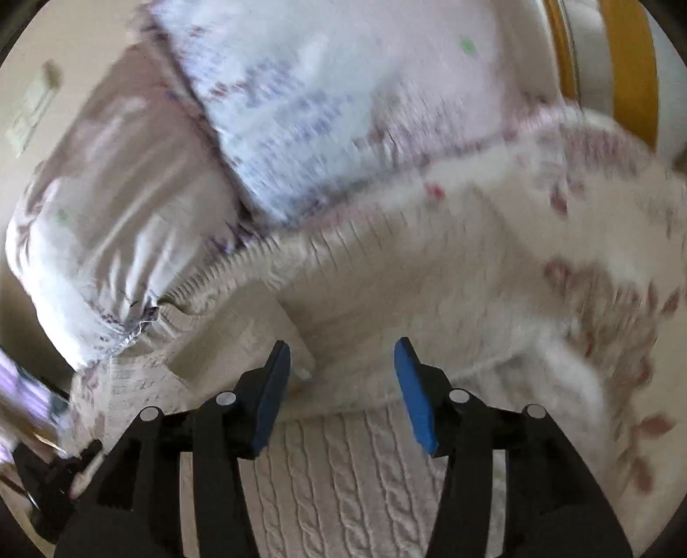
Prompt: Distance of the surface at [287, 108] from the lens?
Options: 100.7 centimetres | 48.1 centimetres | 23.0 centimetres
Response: 23.0 centimetres

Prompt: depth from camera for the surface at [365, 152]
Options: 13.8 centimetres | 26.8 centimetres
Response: 26.8 centimetres

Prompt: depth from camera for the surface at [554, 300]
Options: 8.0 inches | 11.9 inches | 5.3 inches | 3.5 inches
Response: 5.3 inches

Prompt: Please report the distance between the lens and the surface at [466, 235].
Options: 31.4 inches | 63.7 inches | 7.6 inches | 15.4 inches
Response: 7.6 inches

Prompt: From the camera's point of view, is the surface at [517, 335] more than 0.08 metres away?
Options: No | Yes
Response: Yes

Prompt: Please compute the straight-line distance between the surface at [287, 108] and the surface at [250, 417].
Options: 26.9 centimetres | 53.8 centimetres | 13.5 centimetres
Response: 26.9 centimetres

